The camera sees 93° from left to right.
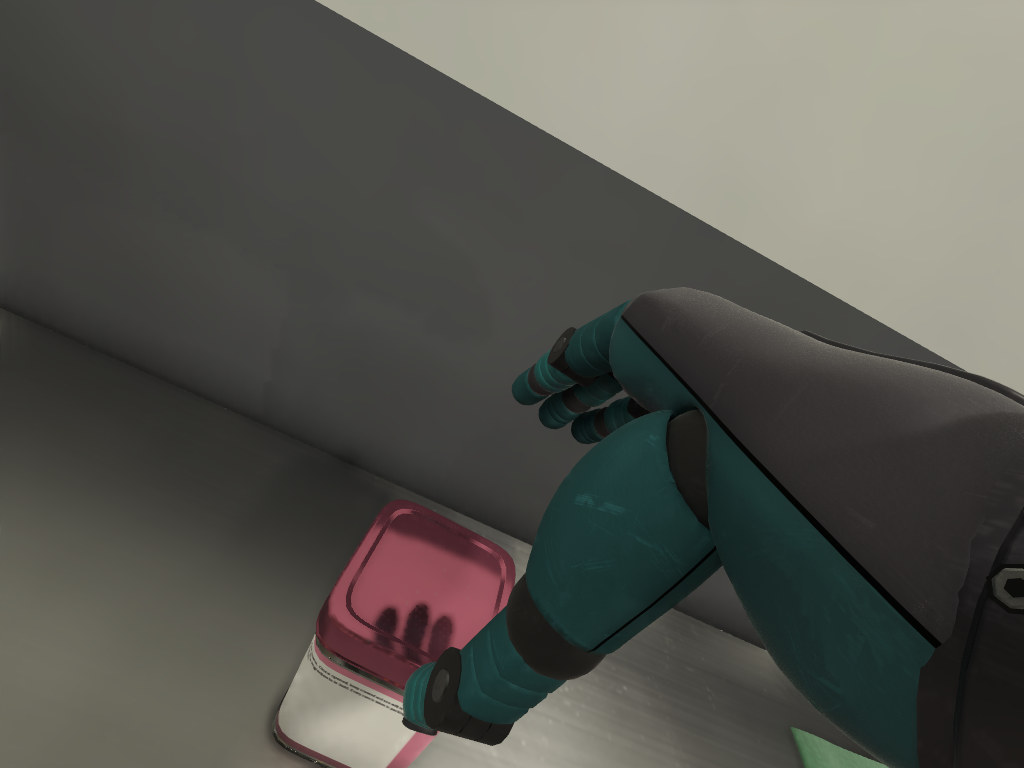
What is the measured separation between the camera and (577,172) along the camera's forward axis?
0.918 ft

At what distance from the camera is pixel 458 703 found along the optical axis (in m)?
0.107

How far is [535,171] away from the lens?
0.282m

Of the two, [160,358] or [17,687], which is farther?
[160,358]

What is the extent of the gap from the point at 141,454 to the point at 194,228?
15.7cm

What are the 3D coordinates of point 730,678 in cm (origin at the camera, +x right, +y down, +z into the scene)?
(18.5, 24.9, 41.2)

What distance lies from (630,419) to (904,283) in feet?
0.744

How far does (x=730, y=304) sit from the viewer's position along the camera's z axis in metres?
0.106

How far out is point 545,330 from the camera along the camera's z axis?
1.083 ft

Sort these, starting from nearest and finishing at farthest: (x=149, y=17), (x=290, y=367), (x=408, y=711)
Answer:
(x=408, y=711) → (x=149, y=17) → (x=290, y=367)

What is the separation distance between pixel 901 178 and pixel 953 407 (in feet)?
0.936

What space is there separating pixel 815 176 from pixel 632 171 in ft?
0.323

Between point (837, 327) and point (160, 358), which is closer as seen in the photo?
point (837, 327)

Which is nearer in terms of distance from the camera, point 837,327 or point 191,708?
point 191,708

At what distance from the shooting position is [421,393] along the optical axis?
36.7cm

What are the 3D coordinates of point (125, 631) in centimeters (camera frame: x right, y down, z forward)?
(-20.0, 12.8, 25.3)

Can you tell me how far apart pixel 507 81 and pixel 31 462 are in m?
0.359

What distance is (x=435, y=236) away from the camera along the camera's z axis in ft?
1.010

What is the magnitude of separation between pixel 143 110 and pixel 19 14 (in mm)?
74

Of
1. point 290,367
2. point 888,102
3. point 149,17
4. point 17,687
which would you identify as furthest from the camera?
point 290,367

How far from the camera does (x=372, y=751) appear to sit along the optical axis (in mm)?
230

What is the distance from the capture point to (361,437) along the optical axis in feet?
1.297

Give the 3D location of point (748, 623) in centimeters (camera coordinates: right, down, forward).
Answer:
(21.8, 22.0, 44.8)
